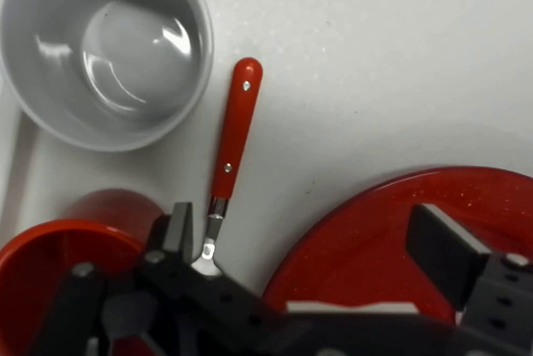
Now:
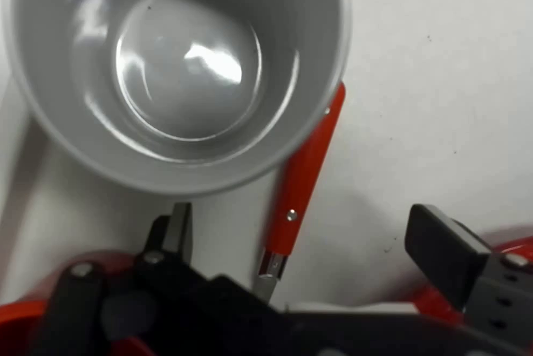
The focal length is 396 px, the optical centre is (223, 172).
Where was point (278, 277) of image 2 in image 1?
[223, 215]
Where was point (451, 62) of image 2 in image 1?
[348, 40]
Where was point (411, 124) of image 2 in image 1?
[319, 91]
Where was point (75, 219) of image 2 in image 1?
[65, 181]
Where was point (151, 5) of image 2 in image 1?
[107, 12]
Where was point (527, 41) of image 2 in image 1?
[408, 19]
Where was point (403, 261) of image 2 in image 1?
[322, 200]
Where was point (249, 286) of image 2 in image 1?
[203, 224]
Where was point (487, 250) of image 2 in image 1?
on the gripper
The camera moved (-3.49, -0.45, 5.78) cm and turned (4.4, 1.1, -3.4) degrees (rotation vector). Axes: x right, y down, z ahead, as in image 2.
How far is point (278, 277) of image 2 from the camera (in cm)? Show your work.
Same point in image 1: (223, 215)
Lens distortion: small
Without the rotation = (223, 215) rotated by (-4.4, -1.1, 3.4) degrees = (212, 246)
Shift in x = 212 − 278 = -66 px
Pixels from centre = 212 − 223 = -11 px
Depth = (focal length × move right − pixels from centre × move ahead) ÷ shift = (396 × (-3.49) − (-11) × 5.78) ÷ (-66) = (-1382.04 − (-63.58)) ÷ (-66) = -1318.46 ÷ (-66) = 20.0 cm
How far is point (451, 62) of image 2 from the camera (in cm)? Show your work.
Same point in image 1: (348, 40)
Lens distortion: small
Without the rotation = (348, 40) rotated by (-4.4, -1.1, 3.4) degrees = (344, 81)
Shift in x = 344 − 451 = -107 px
Pixels from centre = 344 − 223 = 121 px
Depth = (focal length × move right − pixels from centre × move ahead) ÷ shift = (396 × (-3.49) − 121 × 5.78) ÷ (-107) = (-1382.04 − 699.38) ÷ (-107) = -2081.42 ÷ (-107) = 19.5 cm
